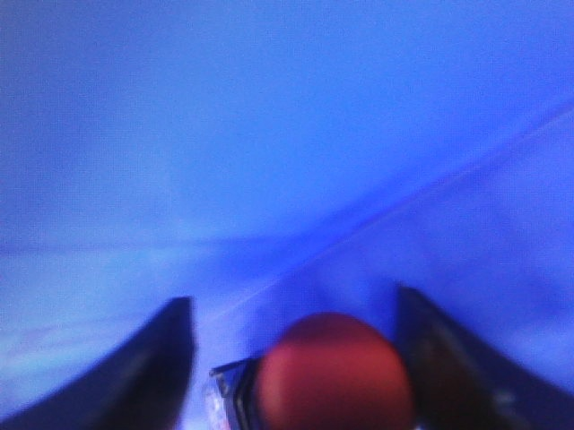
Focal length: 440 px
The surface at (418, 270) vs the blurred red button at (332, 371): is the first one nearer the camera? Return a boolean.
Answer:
false
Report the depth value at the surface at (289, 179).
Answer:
approximately 0.099 m
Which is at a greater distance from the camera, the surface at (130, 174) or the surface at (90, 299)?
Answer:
the surface at (90, 299)
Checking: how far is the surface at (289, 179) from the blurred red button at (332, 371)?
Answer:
approximately 0.045 m
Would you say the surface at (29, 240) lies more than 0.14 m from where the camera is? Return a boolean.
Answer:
false
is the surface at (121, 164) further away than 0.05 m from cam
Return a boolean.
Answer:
true
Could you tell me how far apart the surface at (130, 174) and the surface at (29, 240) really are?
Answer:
approximately 0.029 m
